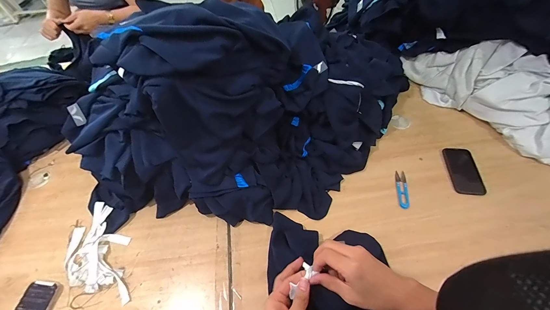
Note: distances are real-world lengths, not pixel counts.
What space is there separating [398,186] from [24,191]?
3.767ft

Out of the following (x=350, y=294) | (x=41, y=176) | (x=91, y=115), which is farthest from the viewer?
(x=41, y=176)

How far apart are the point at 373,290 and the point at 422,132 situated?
2.069 ft

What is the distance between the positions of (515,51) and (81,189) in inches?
54.93

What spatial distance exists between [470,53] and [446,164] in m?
0.391

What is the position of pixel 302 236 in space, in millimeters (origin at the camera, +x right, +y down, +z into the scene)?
(66, 196, 576)

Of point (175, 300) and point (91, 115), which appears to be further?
point (91, 115)

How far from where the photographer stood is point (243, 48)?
1.813 ft

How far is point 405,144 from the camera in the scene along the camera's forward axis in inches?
30.40

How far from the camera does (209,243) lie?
62.8cm

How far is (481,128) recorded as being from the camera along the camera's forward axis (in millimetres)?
782

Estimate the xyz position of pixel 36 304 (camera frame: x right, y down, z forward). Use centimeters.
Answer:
(-55.0, 34.5, 55.6)

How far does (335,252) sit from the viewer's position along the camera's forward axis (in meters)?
0.389

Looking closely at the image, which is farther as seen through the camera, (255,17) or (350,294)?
(255,17)

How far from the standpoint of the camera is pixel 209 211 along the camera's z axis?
0.651 m

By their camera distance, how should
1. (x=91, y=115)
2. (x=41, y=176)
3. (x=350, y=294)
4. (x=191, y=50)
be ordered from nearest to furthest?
1. (x=350, y=294)
2. (x=191, y=50)
3. (x=91, y=115)
4. (x=41, y=176)

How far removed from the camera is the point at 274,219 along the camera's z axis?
0.634m

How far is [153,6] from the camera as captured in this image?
0.652 meters

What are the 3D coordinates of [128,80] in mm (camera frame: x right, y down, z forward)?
(-335, -171, 552)

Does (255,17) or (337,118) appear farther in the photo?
(337,118)

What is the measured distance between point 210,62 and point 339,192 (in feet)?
1.563

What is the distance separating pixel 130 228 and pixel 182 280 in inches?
8.76

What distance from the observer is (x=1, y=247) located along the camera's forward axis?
2.168 feet
